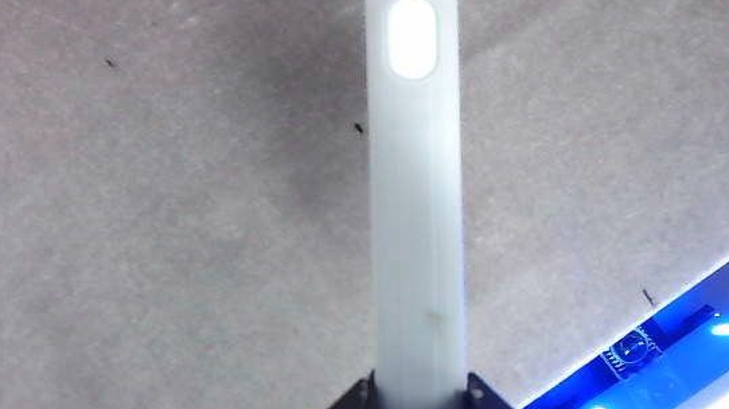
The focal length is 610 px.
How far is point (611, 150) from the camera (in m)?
0.287
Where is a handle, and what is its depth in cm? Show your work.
Position in the image: (413, 217)
Edges: (372, 271), (463, 269)
Size in pixels = √((463 - 372)² + (271 - 269)²) = 91 px
Real size ≈ 1.7 cm
Distance from the camera = focal length · real size / size in pixels = 610 · 1.7 / 91 = 11.4 cm
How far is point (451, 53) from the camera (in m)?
0.114
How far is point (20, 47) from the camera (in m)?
0.294
